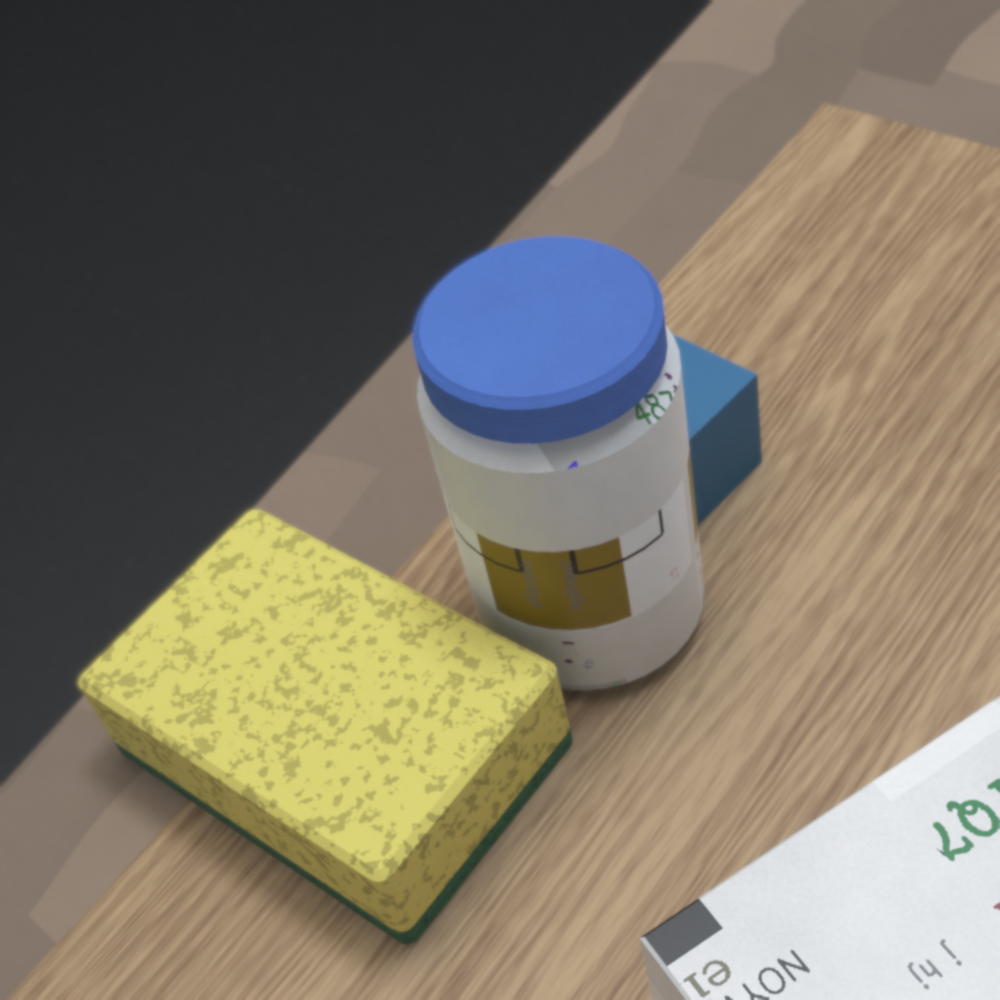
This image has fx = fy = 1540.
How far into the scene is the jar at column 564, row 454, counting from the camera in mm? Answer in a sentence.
The camera is separated from the jar at column 564, row 454 by 352 mm.
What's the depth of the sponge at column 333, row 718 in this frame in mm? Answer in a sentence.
Along the camera's viewing axis, the sponge at column 333, row 718 is 387 mm out.
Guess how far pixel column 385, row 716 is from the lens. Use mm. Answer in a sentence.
Seen from the camera, pixel column 385, row 716 lies at a depth of 385 mm.
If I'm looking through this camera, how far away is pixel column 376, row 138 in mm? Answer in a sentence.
Pixel column 376, row 138 appears at a camera distance of 2039 mm.
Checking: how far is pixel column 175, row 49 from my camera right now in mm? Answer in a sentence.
Relative to the camera, pixel column 175, row 49 sits at a depth of 2275 mm.
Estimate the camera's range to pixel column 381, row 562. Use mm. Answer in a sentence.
The range from the camera to pixel column 381, row 562 is 467 mm.
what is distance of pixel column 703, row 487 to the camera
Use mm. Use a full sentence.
The distance between the camera and pixel column 703, row 487 comes out to 448 mm.
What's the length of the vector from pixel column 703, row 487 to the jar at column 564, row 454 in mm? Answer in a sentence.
As the crow flies, pixel column 703, row 487 to the jar at column 564, row 454 is 106 mm.
